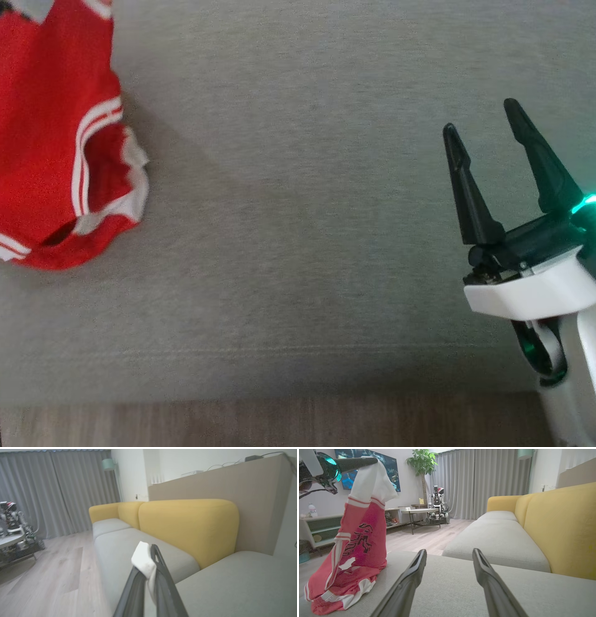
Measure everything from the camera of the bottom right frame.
the garment seen at (361, 542) camera depth (m)	0.35
camera range to the low table seen at (420, 511) (m)	2.17
the surface at (435, 500) z-depth (m)	3.01
